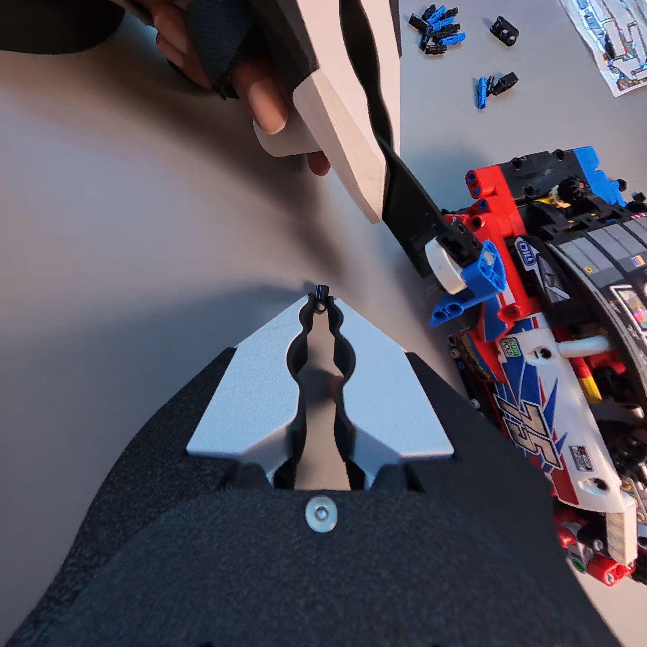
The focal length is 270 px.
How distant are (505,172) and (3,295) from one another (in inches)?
10.05

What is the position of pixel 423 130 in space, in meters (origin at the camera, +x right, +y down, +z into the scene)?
(0.072, -0.139, 0.196)

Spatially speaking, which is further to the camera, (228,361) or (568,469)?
(568,469)

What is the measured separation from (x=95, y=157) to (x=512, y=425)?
0.273 m

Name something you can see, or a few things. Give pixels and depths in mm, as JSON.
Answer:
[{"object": "panel", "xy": [406, 210], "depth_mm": 128}, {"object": "car", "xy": [560, 350], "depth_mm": 129}, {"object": "sticker sheet", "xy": [612, 42], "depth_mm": 250}, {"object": "tiny black pin", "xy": [320, 296], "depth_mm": 149}]

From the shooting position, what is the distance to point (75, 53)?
15.2 centimetres

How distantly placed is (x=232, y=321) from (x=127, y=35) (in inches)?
7.14

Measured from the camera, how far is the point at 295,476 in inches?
5.57

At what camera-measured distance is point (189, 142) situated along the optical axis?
0.158 m

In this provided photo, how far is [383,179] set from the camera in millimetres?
123

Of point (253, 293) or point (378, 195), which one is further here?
point (253, 293)

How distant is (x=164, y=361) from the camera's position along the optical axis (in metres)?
0.138

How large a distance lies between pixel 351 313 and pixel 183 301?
0.091 m

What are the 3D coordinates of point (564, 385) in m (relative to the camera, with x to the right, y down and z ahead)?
(0.115, 0.030, 0.130)

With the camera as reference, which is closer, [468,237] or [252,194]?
[468,237]

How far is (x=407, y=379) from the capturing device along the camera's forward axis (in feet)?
0.274

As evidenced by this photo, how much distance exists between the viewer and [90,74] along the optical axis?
0.498 feet

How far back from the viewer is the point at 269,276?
0.156 m
